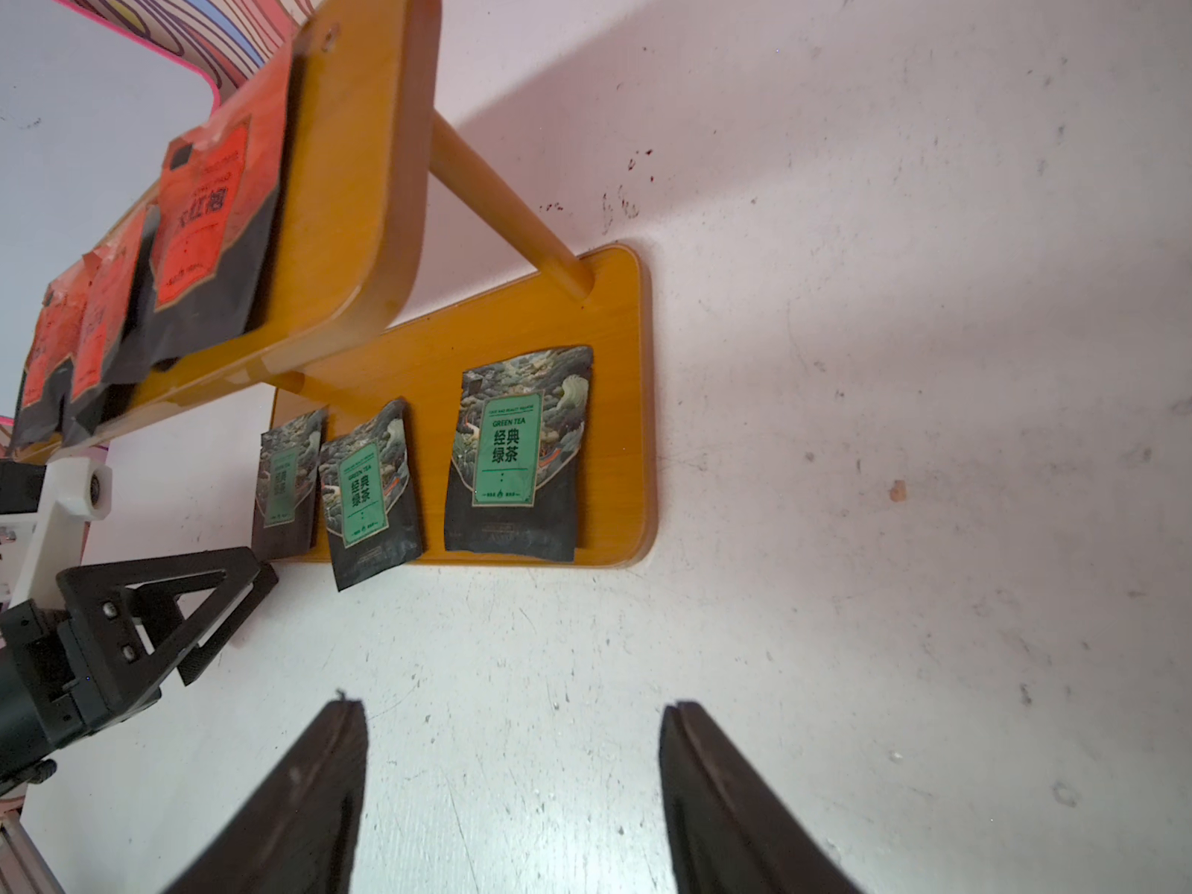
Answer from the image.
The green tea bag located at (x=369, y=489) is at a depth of 28.4 centimeters.
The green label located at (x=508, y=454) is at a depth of 23.3 centimeters.
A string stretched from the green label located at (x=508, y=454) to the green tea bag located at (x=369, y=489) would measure 9.7 centimeters.
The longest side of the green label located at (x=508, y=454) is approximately 4.9 centimeters.
